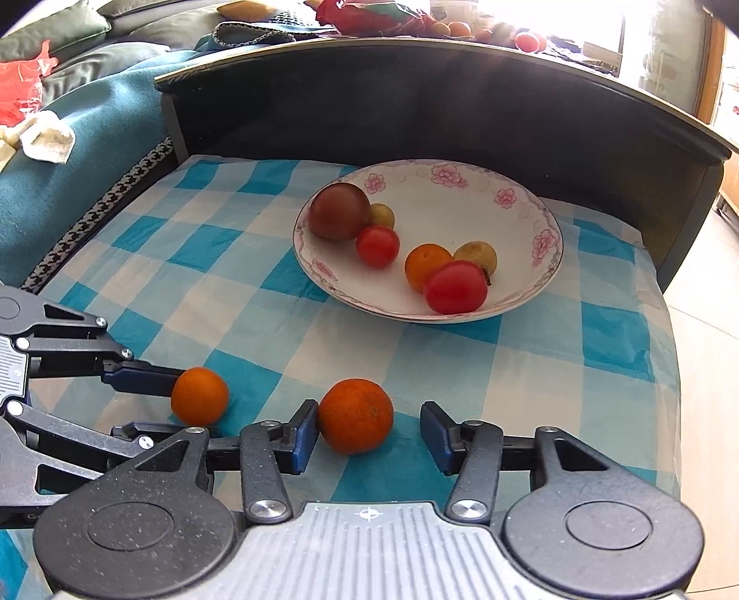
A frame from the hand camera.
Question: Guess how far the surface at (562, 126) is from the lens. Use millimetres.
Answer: 203 millimetres

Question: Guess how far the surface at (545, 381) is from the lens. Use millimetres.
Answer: 165 millimetres

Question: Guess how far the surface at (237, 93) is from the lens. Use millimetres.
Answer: 286 millimetres

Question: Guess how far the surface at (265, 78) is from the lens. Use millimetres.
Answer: 262 millimetres

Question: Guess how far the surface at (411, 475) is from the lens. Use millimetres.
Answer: 144 millimetres

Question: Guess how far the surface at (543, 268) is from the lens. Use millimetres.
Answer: 180 millimetres

